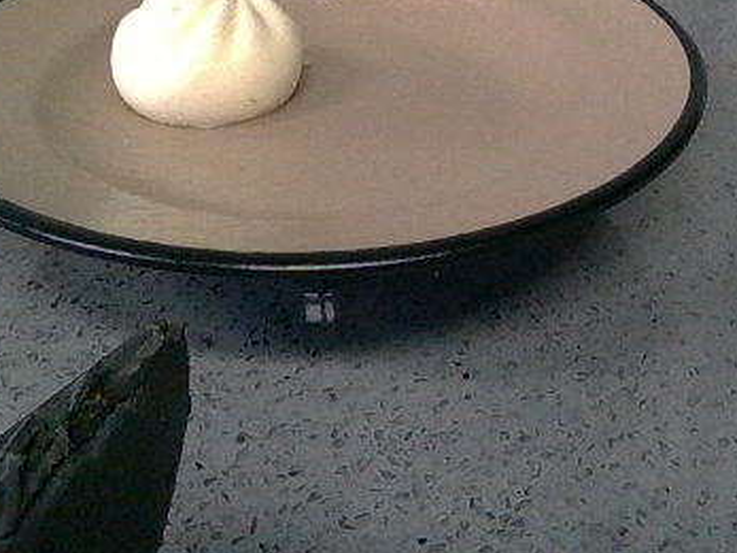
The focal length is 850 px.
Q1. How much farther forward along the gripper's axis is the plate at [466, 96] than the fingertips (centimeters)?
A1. 17.7

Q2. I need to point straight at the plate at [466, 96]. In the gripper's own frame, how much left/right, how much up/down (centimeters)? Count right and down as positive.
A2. -0.1, 5.3

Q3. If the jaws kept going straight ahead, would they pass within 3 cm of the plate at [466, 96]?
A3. No

